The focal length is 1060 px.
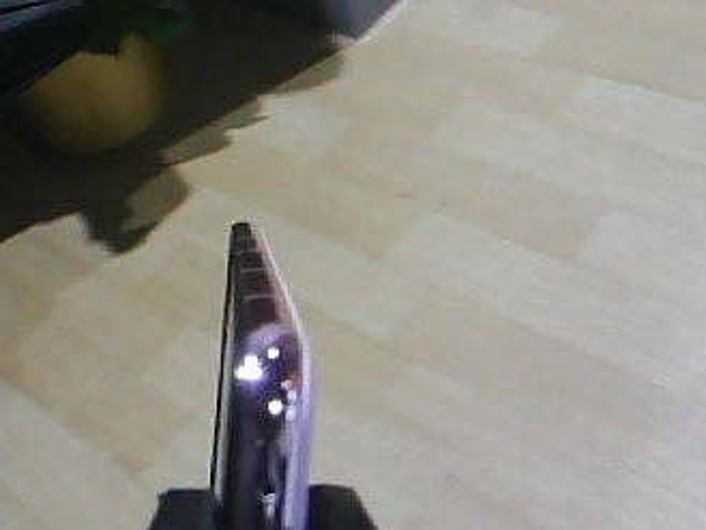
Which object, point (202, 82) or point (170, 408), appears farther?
point (202, 82)

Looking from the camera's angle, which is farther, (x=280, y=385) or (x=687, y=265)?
(x=687, y=265)

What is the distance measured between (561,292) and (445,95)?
496 mm

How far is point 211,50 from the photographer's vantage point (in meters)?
2.096

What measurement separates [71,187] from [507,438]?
965mm

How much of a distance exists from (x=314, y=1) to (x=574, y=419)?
100.2 cm

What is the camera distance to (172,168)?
1880mm

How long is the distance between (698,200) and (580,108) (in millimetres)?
274

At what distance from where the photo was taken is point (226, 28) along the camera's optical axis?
7.009 ft

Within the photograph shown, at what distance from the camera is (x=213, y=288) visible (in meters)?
1.651

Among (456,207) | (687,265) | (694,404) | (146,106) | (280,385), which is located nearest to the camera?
(280,385)

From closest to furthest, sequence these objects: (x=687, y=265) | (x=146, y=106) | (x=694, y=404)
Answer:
(x=694, y=404)
(x=687, y=265)
(x=146, y=106)

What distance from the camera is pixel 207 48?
2.106 meters

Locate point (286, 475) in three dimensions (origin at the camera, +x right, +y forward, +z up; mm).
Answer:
(-6, 102, -21)

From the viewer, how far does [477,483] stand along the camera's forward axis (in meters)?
1.326

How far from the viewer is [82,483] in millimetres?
1452

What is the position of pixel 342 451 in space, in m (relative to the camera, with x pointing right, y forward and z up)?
(-0.013, 1.399, -0.248)

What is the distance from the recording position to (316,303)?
1583 millimetres

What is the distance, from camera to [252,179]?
5.937 ft

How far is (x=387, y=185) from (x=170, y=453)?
568 millimetres

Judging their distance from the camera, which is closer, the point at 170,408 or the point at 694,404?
the point at 694,404

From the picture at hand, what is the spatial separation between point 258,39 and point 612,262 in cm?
89.9

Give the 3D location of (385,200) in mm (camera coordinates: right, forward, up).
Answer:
(51, 1702, 101)
